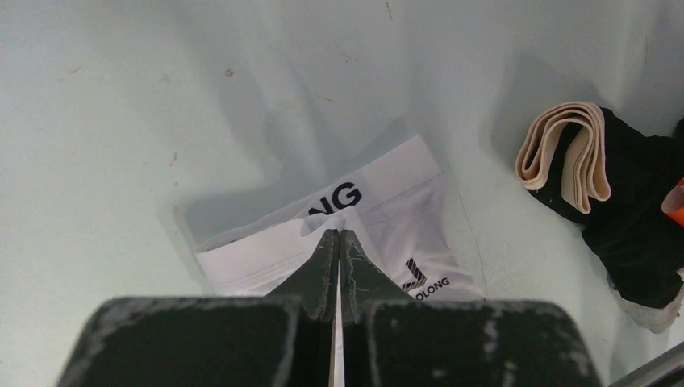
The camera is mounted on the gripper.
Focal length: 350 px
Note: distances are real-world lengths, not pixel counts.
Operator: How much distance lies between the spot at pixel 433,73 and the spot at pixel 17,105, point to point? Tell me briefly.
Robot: Around 234 millimeters, point to point.
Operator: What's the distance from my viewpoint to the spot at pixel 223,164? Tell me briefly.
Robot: Depth: 208 millimeters.
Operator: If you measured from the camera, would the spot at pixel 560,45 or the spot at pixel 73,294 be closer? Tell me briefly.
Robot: Closer: the spot at pixel 73,294
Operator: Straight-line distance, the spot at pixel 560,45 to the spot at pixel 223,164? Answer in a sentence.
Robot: My estimate is 261 millimeters.
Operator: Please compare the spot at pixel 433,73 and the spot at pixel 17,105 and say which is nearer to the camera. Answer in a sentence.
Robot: I'd say the spot at pixel 17,105.
